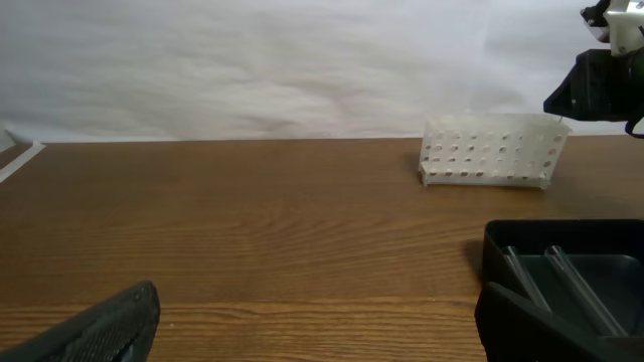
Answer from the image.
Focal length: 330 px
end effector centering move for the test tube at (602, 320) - right: 0.24 metres, then down: 0.16 metres
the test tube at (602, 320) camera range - 0.28 metres
